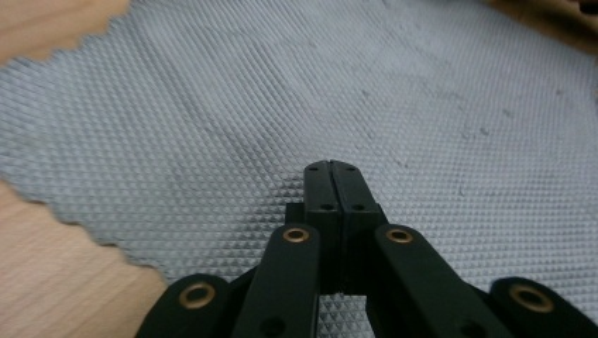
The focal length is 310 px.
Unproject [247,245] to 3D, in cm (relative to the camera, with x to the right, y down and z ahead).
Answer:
(-1.8, 2.6, 10.4)

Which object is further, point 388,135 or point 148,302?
point 388,135

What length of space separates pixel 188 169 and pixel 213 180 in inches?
0.41

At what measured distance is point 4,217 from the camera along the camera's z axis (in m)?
0.094

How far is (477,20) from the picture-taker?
199 millimetres

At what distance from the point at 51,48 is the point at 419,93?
0.545 ft

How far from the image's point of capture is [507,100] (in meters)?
0.169

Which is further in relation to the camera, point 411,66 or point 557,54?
point 557,54

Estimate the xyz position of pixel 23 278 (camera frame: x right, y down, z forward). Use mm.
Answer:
(-81, 32, 89)

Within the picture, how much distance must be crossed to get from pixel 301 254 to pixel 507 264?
0.101 metres

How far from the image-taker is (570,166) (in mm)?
156

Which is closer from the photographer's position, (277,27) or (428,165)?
(428,165)

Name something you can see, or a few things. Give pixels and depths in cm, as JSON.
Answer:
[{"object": "cloth", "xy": [296, 90], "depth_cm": 14.0}]

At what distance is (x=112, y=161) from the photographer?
0.109 meters

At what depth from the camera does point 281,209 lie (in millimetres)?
108

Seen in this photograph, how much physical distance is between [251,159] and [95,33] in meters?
0.091

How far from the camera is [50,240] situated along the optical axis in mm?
95

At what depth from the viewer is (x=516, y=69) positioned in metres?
0.184
